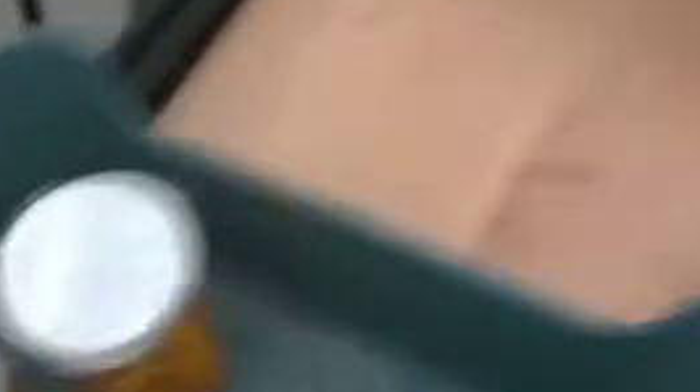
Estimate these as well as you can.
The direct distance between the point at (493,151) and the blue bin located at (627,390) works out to 0.097 m.
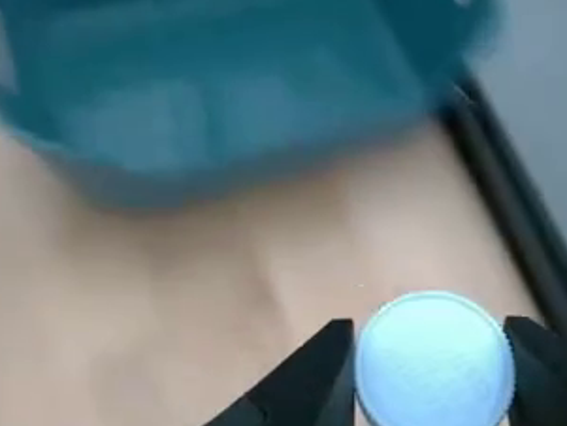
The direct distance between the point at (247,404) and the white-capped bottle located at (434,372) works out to 0.035 m.
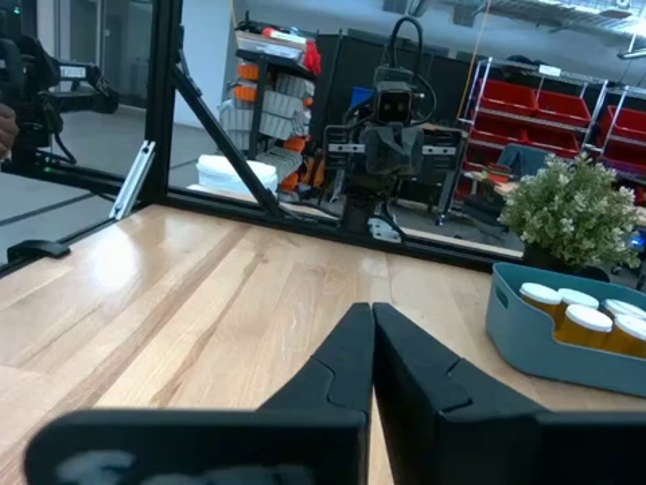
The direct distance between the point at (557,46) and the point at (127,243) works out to 4.671 m.
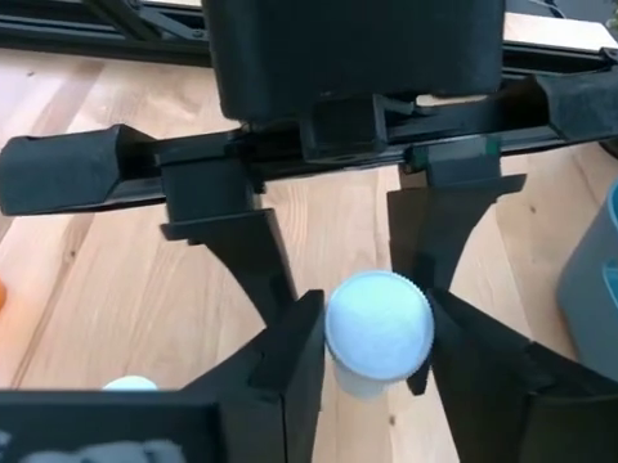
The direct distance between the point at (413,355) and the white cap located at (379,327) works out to 0.010 m.
